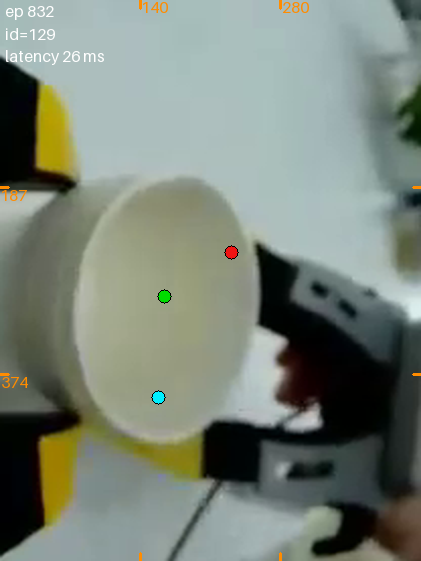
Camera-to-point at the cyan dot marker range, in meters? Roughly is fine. 0.13 meters
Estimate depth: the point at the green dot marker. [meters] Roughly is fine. 0.14 meters
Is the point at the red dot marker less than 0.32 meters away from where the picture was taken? Yes
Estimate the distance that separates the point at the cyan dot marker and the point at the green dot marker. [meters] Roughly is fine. 0.03 meters
